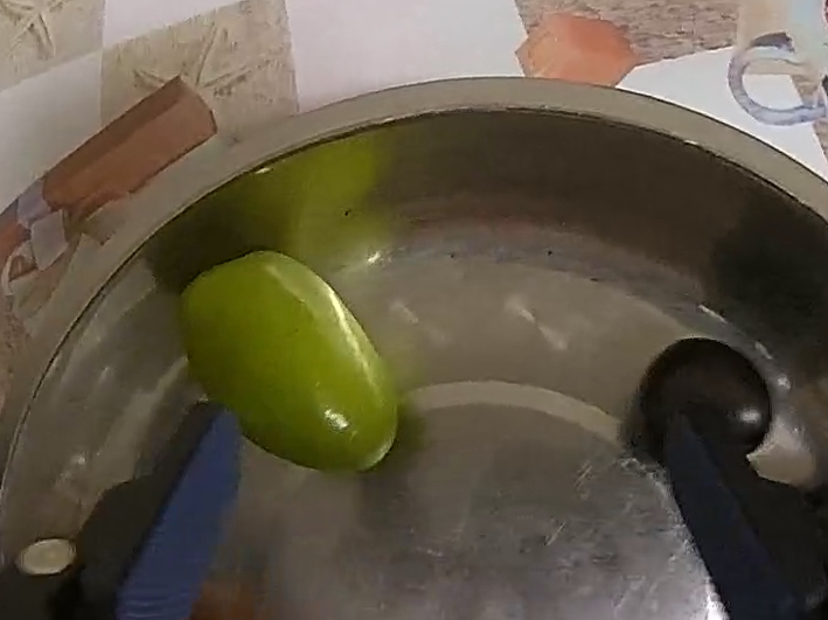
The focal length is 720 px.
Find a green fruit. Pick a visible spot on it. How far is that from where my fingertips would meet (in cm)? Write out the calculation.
Where the fingertips would meet: at (453, 425), depth ~ 12.9 cm
Green fruit: at (272, 343), depth ~ 14.7 cm
Forward = object depth - fingertip depth = 14.7 - 12.9 = 1.8 cm
Right of the fingertips ~ -3.8 cm
Down from the fingertips ~ -1.2 cm
Distance = sqrt(forward**2 + right**2 + down**2) = sqrt(1.8**2 + (-3.8)**2 + (-1.2)**2) = 4.4 cm
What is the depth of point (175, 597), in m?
0.080
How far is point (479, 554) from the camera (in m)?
0.150
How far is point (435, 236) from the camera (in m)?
0.170
